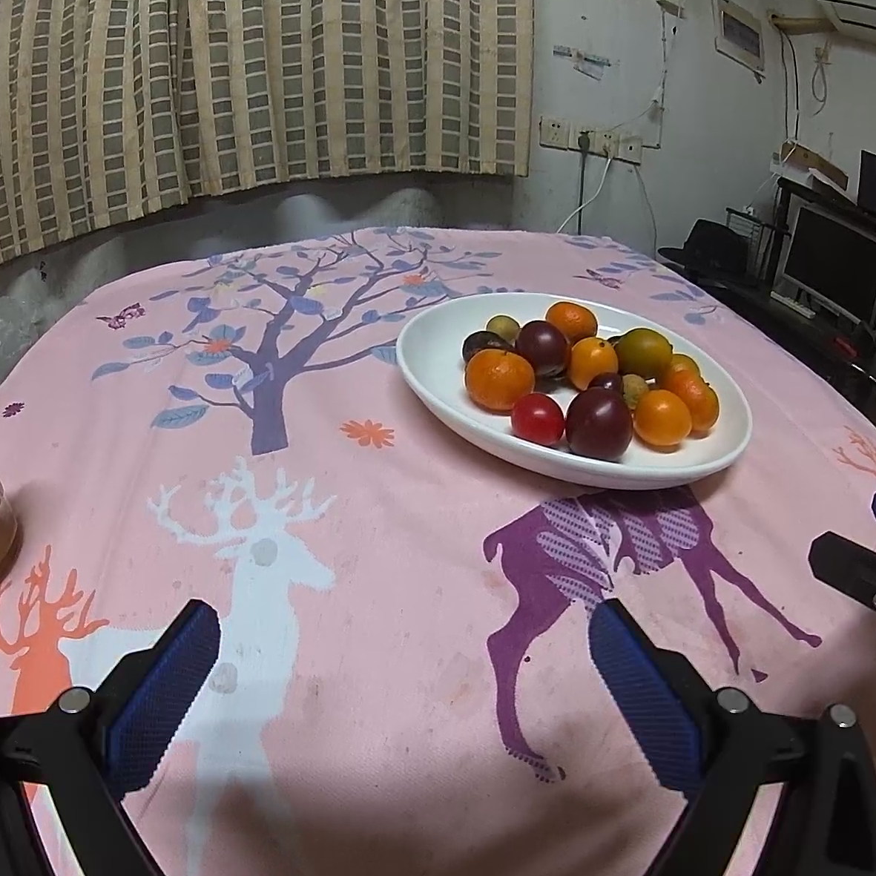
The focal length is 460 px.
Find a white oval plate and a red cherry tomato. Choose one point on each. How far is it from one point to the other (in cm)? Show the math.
White oval plate: pixel (438, 363), depth ≈ 32.1 cm
Red cherry tomato: pixel (535, 420), depth ≈ 24.1 cm
Offset in the image plane ≈ 7.0 cm
Depth offset = 32.1 - 24.1 = 8.0 cm
Total distance = sqrt(offset in the image plane^2 + depth offset^2) = sqrt(7.0^2 + 8.0^2) = 10.6 cm
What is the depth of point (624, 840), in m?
0.11
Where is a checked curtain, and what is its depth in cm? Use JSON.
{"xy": [245, 103], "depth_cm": 65.7}
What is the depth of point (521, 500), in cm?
23.1
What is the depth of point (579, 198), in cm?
103.3
